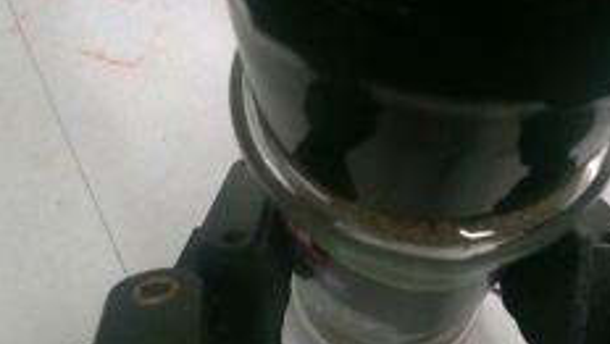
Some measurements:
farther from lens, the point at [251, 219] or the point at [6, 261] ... point at [6, 261]
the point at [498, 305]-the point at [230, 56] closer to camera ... point at [498, 305]
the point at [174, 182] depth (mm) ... 146
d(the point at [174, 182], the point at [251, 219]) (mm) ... 74
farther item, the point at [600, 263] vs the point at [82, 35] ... point at [82, 35]
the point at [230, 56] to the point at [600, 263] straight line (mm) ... 119
